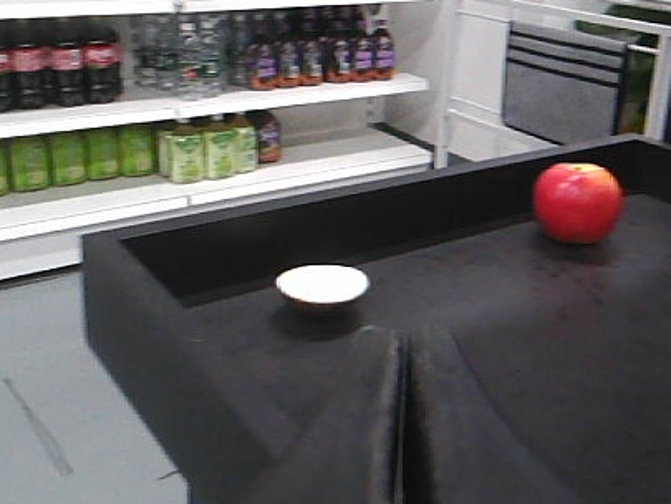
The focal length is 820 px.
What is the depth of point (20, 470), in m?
1.54
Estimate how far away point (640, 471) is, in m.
0.56
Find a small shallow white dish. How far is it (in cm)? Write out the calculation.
Location: (320, 285)
Endpoints: (277, 287), (366, 287)
Apparent size = 366 - 277 = 89 px
Real size ≈ 7.9 cm
Depth = focal length × real size / apparent size = 820 × 7.9 / 89 = 72.8 cm
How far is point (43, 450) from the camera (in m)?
1.60
